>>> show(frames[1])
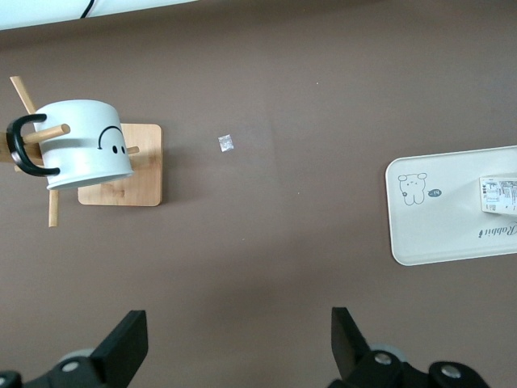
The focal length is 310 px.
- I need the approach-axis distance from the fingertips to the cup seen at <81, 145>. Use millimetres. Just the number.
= 179
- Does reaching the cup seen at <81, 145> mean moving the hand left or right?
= left
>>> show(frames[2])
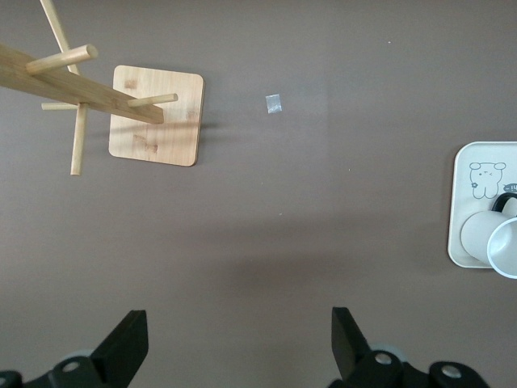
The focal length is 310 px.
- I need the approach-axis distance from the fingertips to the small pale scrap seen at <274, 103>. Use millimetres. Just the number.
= 400
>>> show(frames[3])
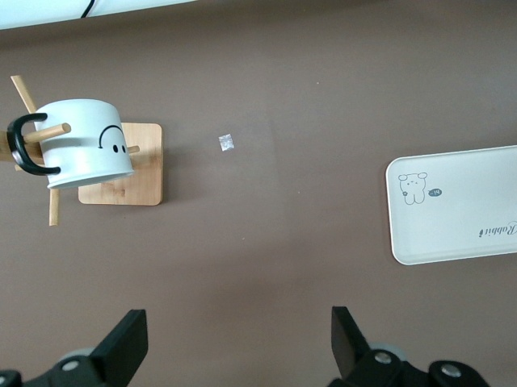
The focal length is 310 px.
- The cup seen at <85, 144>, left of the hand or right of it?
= left
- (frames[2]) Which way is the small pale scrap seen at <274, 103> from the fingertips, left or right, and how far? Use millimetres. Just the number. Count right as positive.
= 33
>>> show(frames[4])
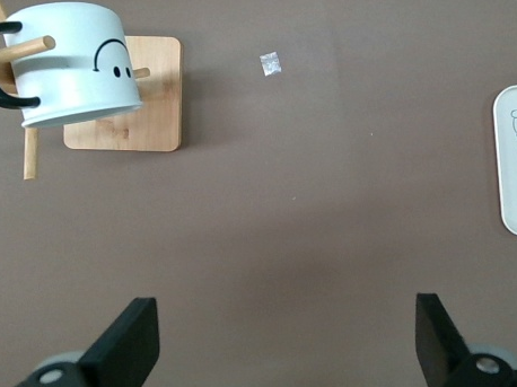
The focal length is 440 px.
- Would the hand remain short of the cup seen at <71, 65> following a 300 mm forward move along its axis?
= no
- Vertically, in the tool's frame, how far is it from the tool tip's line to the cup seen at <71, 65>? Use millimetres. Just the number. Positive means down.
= -104
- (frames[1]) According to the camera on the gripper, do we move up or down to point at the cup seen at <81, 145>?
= up
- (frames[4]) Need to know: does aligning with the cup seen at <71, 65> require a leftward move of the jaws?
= yes
